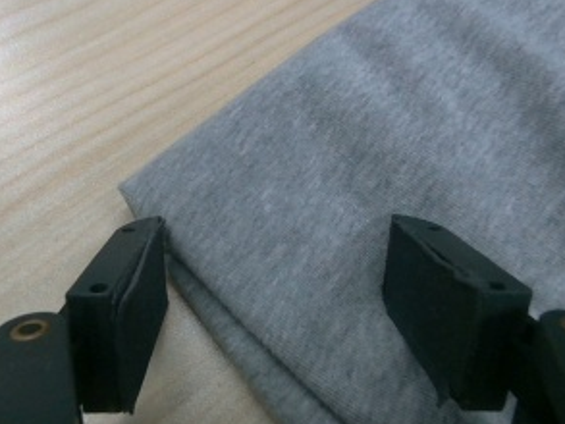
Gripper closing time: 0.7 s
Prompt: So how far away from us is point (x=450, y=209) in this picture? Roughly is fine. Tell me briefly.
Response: The distance from the camera to point (x=450, y=209) is 103 mm.

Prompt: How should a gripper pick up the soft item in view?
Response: Pinch it gently at a corner or along an edge, then lift slowly so it doesn't slip or bunch up.

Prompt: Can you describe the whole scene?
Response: A heathered grey fabric, layered along one edge, lies on a light wood-grain surface. Two black gripper fingers reach in from the lower left and lower right, with a corner of the fabric between them.

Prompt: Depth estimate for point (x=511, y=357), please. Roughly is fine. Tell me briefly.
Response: The camera depth at point (x=511, y=357) is 69 mm.

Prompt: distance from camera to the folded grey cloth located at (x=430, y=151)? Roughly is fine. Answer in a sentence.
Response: The folded grey cloth located at (x=430, y=151) lies at roughly 108 mm from the camera.

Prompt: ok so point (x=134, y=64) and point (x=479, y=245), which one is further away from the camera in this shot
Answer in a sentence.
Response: Checking point (x=134, y=64) against point (x=479, y=245), the farther from the camera turns out to be point (x=134, y=64).

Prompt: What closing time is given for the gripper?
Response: The gripper closing time is given as 0.7 s.

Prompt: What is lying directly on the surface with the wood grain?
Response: A piece of fabric is lying on the wood-grain surface.

